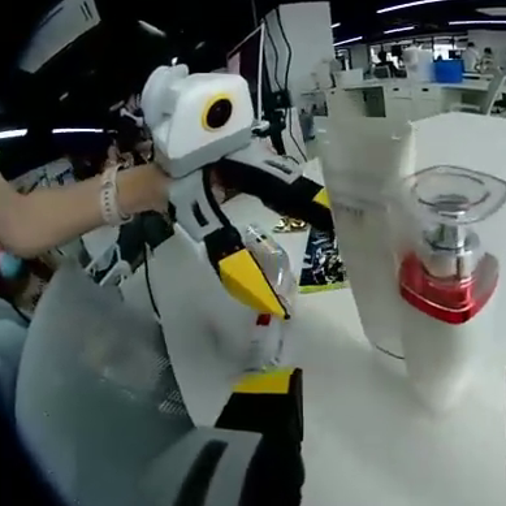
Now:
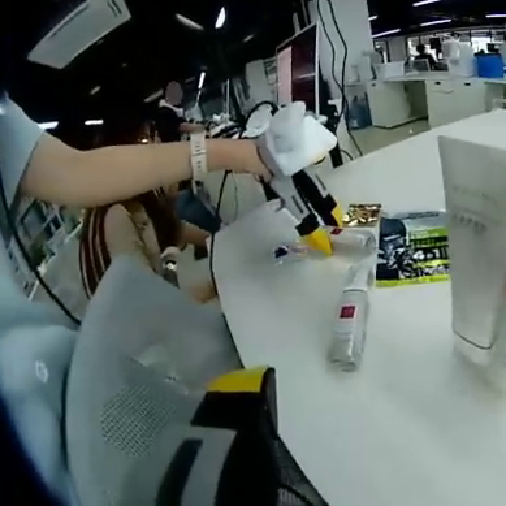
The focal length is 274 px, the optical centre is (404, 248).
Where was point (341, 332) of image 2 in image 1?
[256, 341]
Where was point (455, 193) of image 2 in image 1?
[332, 177]
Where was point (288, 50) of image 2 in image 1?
[236, 56]
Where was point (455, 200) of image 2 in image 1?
[333, 187]
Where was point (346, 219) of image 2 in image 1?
[280, 225]
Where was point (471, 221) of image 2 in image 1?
[350, 209]
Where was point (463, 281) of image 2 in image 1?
[360, 282]
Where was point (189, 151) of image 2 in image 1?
moved
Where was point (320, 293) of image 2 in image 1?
hidden
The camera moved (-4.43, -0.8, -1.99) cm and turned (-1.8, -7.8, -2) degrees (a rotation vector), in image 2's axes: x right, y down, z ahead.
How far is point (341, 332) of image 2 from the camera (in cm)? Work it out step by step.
Match in image 1: (256, 341)
Lens distortion: too large to triangulate
Depth: about 24.0 cm
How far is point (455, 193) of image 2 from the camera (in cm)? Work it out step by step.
Match in image 1: (332, 177)
Lens distortion: small
Corrected for the turn = (332, 177) rotated by (1.8, 7.8, 2) degrees = (373, 168)
Parallax in x = 373 - 455 = -82 px
Pixels from centre = 373 - 404 = -31 px
Depth = (focal length * move right - pixels from centre * move ahead) / parallax = (274 * (-4.43) - (-31) * (-1.99)) / (-82) = (-1213.82 - 61.69) / (-82) = -1275.51 / (-82) = 15.6 cm
